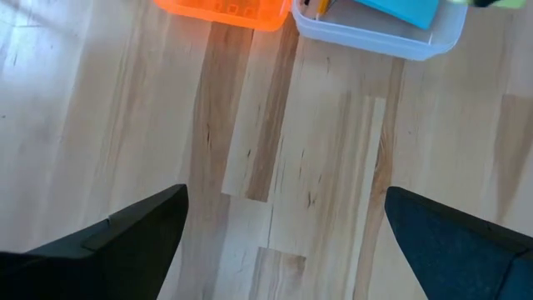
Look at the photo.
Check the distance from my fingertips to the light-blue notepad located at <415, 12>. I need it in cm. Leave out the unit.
21.9
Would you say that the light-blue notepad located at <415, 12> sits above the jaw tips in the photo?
yes
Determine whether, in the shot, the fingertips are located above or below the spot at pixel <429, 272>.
above
